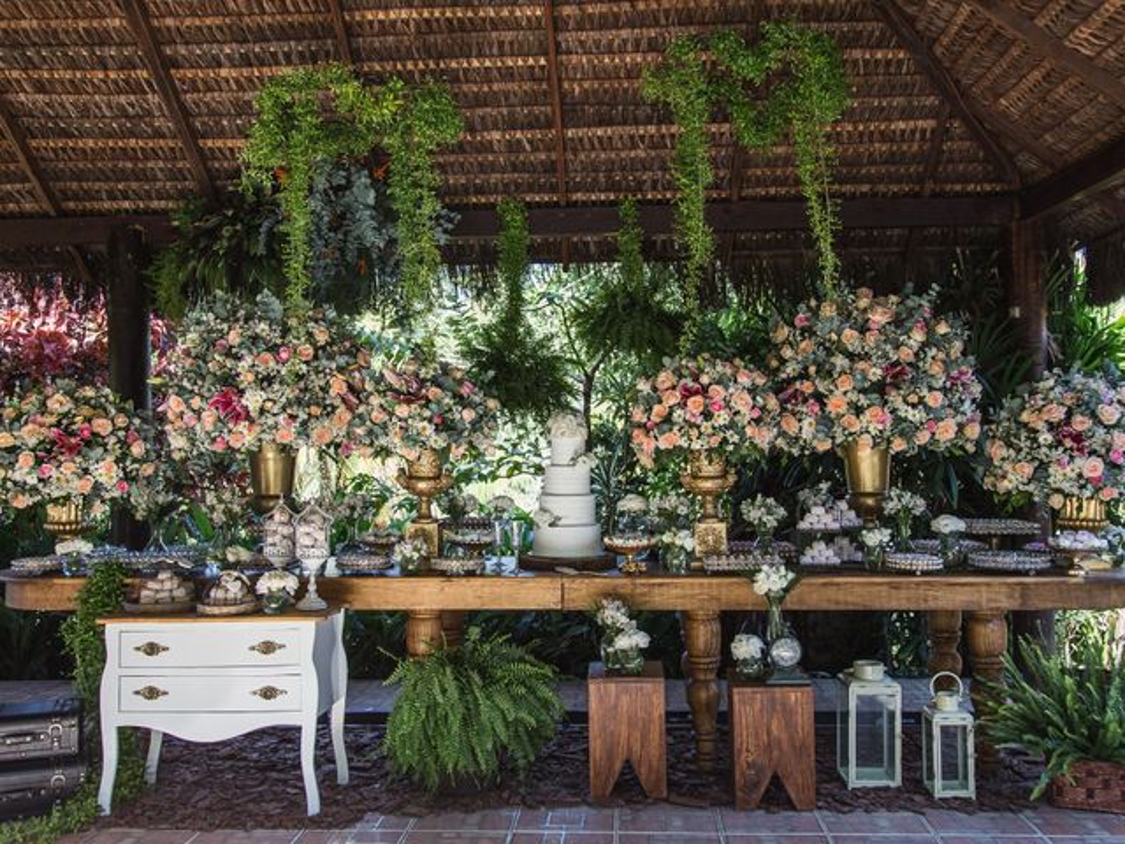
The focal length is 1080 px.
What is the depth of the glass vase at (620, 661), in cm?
492.2
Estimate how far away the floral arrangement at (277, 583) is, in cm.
485.2
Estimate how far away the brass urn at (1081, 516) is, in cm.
534.8
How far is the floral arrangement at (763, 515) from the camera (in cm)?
553.5
